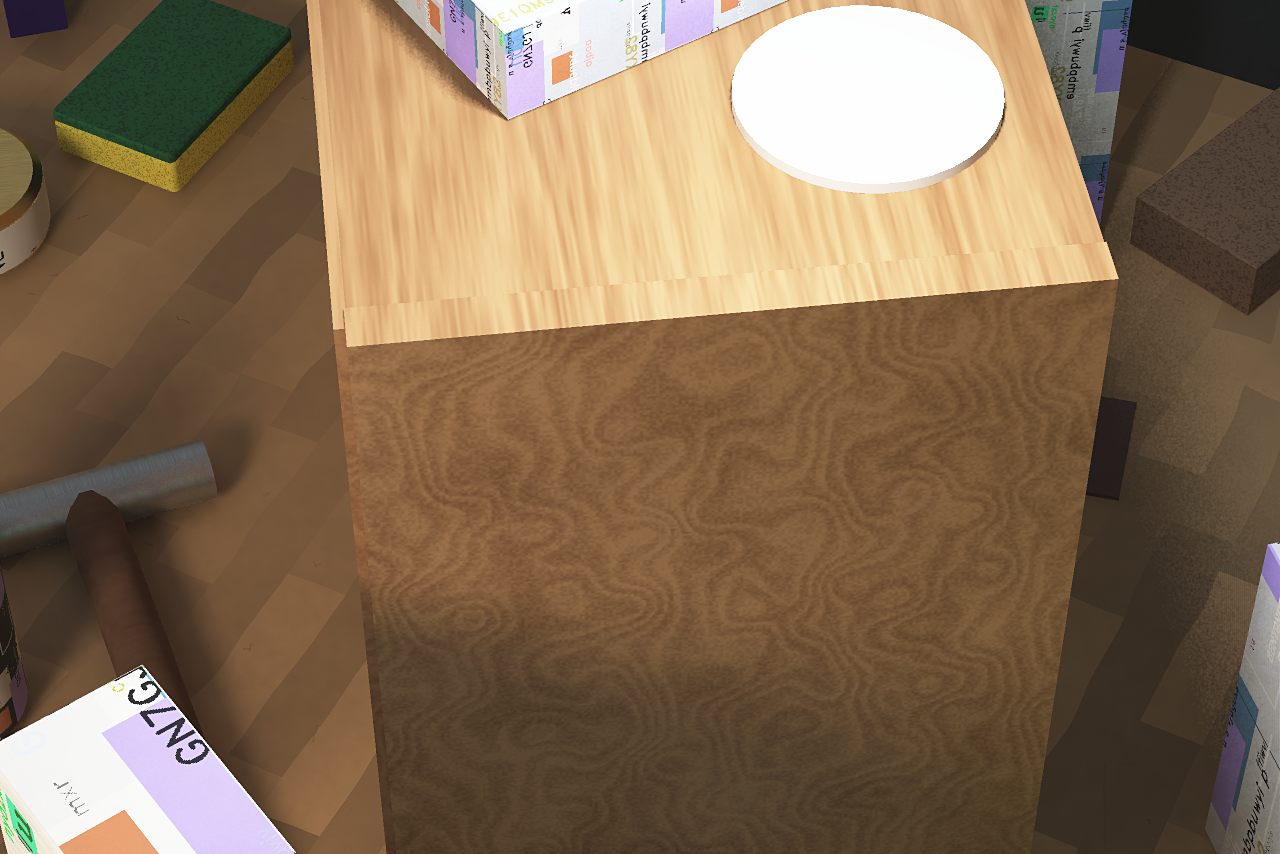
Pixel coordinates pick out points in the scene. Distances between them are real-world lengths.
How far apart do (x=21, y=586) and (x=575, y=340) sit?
499mm

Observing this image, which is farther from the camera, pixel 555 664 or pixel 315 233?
pixel 315 233

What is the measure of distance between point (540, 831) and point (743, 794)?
7.2 centimetres

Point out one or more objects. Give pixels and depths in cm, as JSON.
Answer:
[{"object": "coaster", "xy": [867, 99], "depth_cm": 97.8}]

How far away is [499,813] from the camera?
1.081 metres

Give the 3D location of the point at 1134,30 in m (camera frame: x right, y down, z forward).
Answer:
(0.267, -0.214, 1.693)

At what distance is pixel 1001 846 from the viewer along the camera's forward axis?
3.717 feet

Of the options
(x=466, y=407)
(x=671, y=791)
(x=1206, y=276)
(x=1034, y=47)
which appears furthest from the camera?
(x=1206, y=276)

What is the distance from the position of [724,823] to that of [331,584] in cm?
29.9

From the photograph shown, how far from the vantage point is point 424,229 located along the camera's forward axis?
943mm

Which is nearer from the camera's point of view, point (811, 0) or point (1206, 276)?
point (811, 0)

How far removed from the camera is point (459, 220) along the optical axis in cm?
94.6

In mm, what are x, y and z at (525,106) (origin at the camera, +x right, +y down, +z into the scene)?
(-36, -100, 977)

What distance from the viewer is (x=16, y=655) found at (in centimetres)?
126.9

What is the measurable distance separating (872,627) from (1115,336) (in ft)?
1.475

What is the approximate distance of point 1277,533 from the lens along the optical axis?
4.467ft

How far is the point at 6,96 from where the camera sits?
156.1 cm

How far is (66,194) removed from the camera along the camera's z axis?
4.959ft
